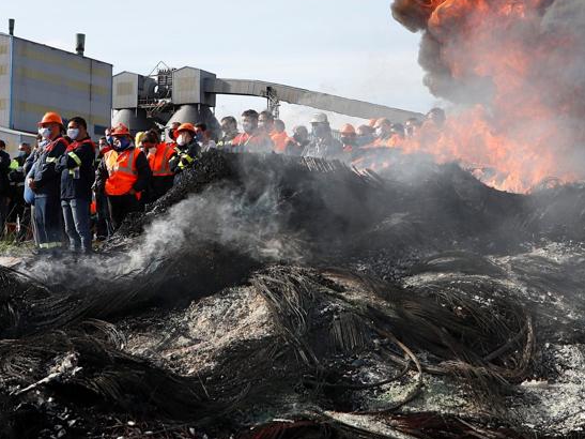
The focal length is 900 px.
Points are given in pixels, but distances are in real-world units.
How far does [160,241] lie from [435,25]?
1175 cm

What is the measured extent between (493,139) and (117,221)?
784 centimetres

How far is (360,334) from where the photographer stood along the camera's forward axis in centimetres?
645

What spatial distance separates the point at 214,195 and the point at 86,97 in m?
30.0

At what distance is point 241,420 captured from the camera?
5.31 meters

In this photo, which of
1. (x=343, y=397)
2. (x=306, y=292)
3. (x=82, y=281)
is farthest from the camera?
(x=82, y=281)

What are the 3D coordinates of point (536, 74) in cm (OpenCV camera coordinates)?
(466, -277, 1682)

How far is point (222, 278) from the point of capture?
25.6 feet

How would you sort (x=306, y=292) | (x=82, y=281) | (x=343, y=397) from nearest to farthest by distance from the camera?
(x=343, y=397) → (x=306, y=292) → (x=82, y=281)

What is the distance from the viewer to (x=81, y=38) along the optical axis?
38.6 m

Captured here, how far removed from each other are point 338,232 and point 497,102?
30.6 feet

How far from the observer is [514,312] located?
682cm

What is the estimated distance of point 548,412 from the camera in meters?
5.45

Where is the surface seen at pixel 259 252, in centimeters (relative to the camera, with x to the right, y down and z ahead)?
(-29, 30, 848)

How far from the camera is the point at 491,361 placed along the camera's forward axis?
628 centimetres

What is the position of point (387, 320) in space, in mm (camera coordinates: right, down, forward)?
(693, 732, 6551)

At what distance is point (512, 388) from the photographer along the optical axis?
5.78 m

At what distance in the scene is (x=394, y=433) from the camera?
4738 mm

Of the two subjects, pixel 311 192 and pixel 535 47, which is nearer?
pixel 311 192

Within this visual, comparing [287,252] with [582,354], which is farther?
[287,252]

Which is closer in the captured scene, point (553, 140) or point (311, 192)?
point (311, 192)

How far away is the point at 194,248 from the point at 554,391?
351 cm

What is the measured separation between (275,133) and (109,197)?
13.5ft
